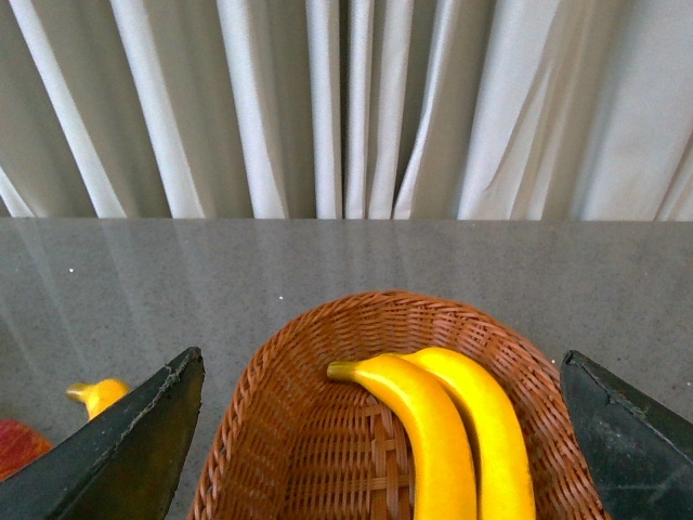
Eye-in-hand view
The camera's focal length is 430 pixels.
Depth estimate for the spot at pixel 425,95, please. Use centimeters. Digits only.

54.7

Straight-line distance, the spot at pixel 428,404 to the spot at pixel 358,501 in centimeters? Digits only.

7.9

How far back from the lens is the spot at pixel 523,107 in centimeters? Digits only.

52.6

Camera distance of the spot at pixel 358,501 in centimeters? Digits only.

28.8

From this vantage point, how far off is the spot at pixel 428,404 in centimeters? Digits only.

30.5

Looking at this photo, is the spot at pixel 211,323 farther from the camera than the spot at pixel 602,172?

no

